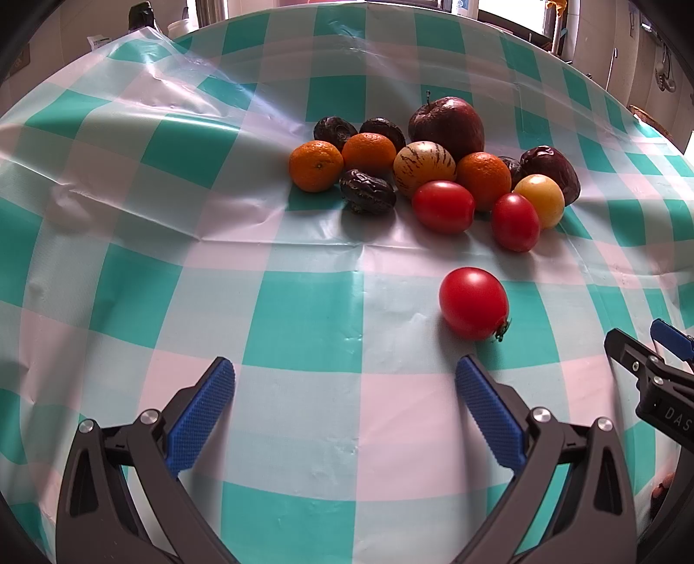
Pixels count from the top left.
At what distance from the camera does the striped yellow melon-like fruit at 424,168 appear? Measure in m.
0.158 metres.
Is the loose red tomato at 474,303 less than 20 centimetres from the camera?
Yes.
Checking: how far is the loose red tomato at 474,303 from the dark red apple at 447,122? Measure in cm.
14.4 centimetres.
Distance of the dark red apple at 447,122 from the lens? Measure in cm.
16.4 centimetres.
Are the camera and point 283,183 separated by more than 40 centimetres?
No.
